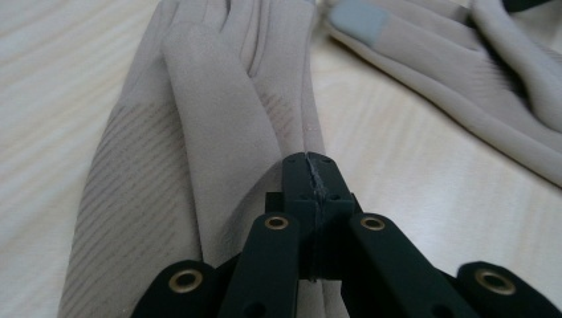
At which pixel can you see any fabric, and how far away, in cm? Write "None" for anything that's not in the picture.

(200, 151), 10 cm

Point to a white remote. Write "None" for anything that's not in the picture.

None

